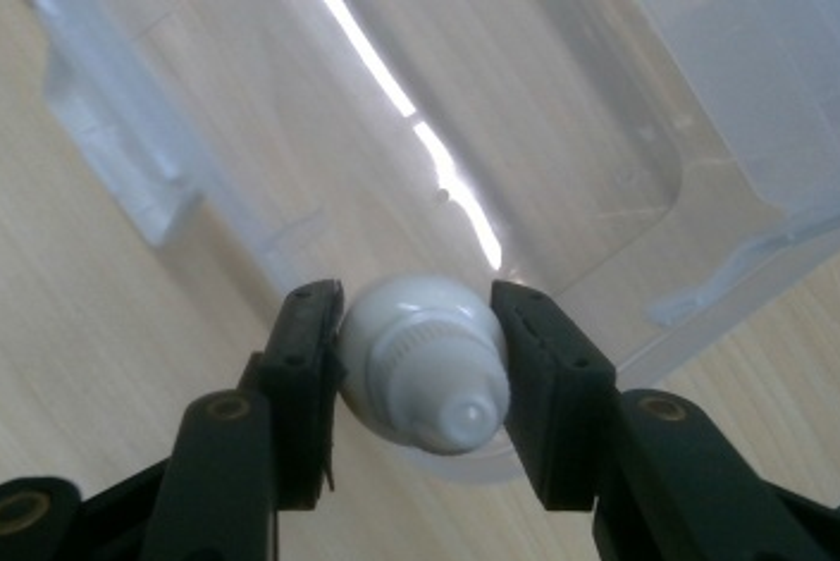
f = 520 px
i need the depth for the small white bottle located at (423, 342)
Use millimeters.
About 78mm.
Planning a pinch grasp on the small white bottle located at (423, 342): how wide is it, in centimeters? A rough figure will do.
3cm, roughly.
